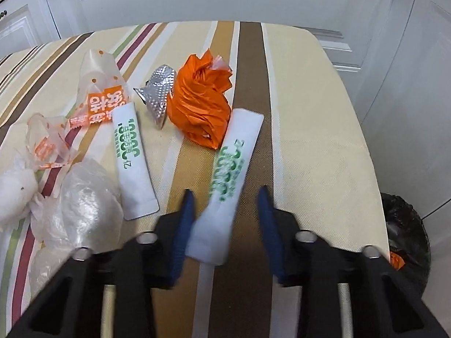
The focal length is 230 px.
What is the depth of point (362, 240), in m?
0.105
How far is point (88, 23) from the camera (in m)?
0.390
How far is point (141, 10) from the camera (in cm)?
38.4
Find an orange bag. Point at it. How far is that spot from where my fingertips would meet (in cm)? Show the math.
Where the fingertips would meet: pixel (227, 201), depth: about 12.9 cm
Orange bag: pixel (199, 109), depth: about 12.5 cm
Forward = object depth - fingertip depth = 12.5 - 12.9 = -0.4 cm
Right of the fingertips: about -1.6 cm
Down from the fingertips: about -5.3 cm
Total distance = sqrt(forward^2 + right^2 + down^2) = sqrt((-0.4)^2 + (-1.6)^2 + (-5.3)^2) = 5.6 cm
